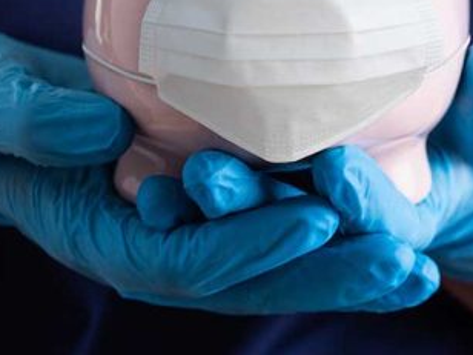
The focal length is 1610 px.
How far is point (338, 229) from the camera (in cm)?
49.5
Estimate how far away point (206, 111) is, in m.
0.47
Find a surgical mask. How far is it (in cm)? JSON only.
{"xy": [287, 36], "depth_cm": 45.6}
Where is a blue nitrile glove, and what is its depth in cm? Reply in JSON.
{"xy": [69, 197], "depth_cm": 53.3}
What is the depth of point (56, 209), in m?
0.53
